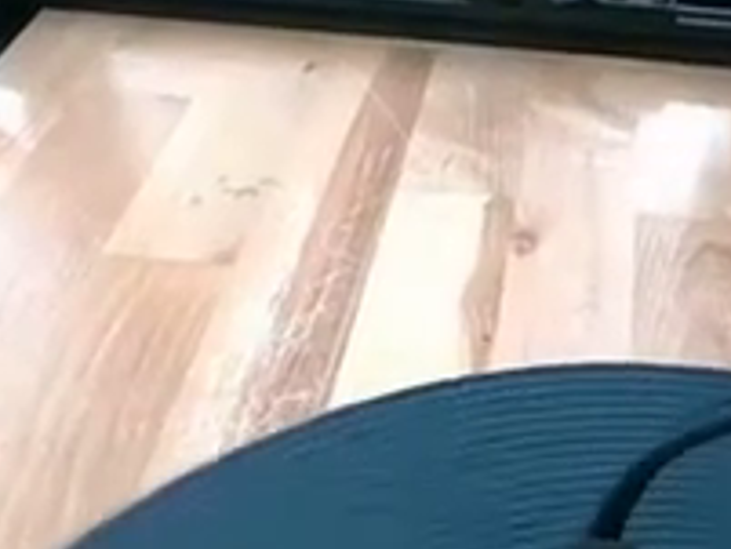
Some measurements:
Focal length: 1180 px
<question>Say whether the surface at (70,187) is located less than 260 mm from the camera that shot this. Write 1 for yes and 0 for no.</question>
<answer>0</answer>
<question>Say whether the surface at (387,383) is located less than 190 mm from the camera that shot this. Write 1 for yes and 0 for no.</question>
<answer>0</answer>
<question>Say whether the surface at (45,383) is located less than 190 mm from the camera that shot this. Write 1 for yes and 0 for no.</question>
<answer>0</answer>
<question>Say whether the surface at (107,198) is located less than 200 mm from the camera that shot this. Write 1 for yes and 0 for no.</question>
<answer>0</answer>
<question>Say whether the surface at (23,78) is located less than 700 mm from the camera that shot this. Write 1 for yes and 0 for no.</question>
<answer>1</answer>
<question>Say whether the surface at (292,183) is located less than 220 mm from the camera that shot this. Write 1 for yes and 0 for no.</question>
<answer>0</answer>
